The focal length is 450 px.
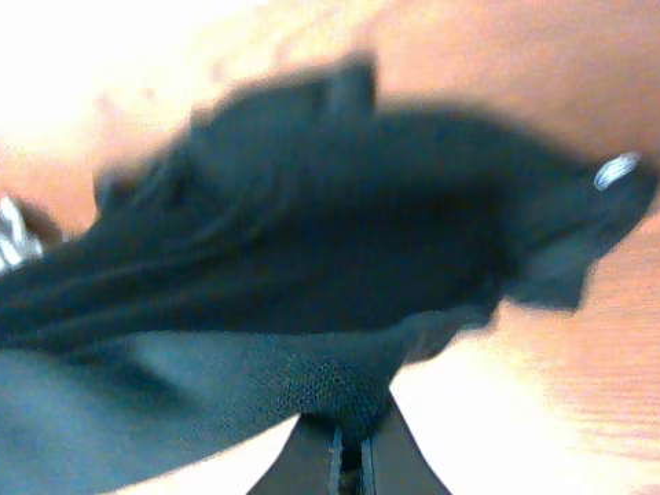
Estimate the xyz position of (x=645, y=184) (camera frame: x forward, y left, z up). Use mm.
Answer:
(332, -246, 49)

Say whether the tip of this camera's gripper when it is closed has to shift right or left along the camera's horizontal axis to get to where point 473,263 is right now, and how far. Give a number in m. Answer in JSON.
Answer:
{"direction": "right", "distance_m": 0.112}

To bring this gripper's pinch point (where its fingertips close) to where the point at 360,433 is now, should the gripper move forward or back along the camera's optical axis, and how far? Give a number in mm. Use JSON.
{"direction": "back", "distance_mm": 25}

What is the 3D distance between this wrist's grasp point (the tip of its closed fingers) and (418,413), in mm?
311

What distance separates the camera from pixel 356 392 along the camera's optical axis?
0.272ft

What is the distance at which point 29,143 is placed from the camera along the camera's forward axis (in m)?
0.70

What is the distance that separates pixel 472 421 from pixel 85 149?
0.60 meters

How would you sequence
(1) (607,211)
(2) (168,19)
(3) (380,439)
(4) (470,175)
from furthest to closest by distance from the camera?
(2) (168,19), (4) (470,175), (1) (607,211), (3) (380,439)

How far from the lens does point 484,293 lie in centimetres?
35.4

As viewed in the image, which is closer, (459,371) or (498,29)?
(459,371)

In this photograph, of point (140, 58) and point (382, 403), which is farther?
point (140, 58)

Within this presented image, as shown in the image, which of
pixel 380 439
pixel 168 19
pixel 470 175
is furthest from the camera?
pixel 168 19

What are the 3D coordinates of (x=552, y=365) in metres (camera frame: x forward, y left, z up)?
(0.342, -0.175, -0.093)

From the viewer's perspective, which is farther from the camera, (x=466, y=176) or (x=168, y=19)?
(x=168, y=19)

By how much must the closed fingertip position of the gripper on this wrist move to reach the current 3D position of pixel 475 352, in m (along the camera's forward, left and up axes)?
(0.273, -0.117, -0.054)

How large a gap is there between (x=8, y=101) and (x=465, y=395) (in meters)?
0.83

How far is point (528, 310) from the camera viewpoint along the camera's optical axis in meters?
0.36

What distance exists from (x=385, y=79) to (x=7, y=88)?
66.8cm

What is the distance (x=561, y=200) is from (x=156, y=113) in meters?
0.50

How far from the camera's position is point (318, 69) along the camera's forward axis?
496 millimetres

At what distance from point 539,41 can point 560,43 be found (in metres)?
0.02

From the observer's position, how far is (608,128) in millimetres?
358

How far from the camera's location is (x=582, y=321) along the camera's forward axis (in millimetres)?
338

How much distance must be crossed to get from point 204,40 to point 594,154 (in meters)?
0.48

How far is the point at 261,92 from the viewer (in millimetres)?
511

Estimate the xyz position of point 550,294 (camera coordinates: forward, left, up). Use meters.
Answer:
(0.350, -0.178, -0.038)

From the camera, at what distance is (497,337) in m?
0.36
